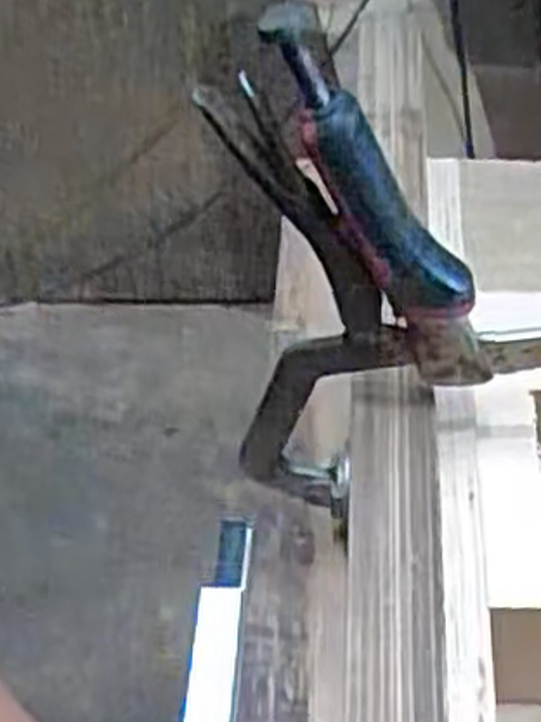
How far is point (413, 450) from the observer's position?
440 mm

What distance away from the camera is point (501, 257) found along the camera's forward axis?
66.2 centimetres

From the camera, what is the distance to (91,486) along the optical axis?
1705mm

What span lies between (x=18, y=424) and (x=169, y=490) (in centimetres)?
29.1

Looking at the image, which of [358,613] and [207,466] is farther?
[207,466]

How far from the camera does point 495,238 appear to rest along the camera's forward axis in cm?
67.2

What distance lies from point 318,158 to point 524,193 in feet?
1.157

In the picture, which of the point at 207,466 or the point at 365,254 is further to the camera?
the point at 207,466

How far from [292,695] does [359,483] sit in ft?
0.370

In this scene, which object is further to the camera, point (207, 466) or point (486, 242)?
point (207, 466)

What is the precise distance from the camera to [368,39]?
63.2cm

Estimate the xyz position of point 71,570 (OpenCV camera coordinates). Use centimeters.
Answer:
(-28.8, 30.6, 163.0)

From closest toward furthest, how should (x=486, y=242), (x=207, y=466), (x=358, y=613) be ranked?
(x=358, y=613), (x=486, y=242), (x=207, y=466)

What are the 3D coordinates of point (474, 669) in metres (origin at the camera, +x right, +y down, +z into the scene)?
(0.074, 0.111, 0.390)

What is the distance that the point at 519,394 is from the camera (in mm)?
480

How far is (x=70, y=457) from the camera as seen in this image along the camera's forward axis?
1.739m

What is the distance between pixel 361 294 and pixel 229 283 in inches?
57.36

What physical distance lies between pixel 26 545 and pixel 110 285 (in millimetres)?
499

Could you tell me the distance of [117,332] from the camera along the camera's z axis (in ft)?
5.853

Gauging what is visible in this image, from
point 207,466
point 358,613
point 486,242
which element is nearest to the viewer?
point 358,613

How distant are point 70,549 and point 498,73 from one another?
987 mm

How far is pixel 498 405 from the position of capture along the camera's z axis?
478mm

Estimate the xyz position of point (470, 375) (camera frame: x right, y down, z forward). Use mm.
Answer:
(81, 6, 444)
